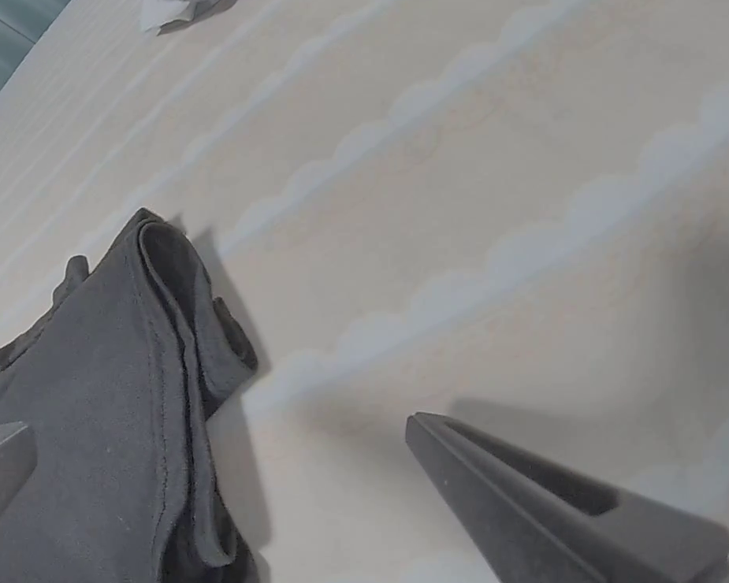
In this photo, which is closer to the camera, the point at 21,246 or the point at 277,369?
the point at 277,369

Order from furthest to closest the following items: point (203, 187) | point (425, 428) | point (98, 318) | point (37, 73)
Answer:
point (37, 73)
point (203, 187)
point (98, 318)
point (425, 428)

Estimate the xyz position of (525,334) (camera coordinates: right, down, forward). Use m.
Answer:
(0.046, 0.013, 0.121)

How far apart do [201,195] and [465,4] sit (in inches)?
6.31

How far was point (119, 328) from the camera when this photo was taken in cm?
16.1

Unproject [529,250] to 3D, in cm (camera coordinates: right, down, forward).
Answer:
(5.0, -1.1, 12.7)

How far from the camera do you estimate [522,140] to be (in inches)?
5.39

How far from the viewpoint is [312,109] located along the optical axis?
0.184 meters

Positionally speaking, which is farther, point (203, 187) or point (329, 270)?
point (203, 187)

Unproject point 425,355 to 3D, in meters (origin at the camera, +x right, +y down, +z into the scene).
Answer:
(0.019, 0.019, 0.131)

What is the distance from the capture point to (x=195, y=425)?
139mm

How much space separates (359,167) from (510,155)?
0.057 metres

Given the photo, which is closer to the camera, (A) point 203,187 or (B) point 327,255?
(B) point 327,255

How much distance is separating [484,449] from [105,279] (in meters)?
0.174

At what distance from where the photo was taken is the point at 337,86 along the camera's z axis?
0.181 meters

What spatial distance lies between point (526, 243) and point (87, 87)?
19.20 inches

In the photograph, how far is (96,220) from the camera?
244 millimetres

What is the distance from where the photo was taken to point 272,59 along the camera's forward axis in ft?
0.689

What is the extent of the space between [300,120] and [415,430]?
14.7cm

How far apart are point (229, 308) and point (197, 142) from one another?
116 millimetres

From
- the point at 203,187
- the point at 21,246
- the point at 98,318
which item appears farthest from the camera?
the point at 21,246

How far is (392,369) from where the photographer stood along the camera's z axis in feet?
0.441

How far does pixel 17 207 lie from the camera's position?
35.0 centimetres
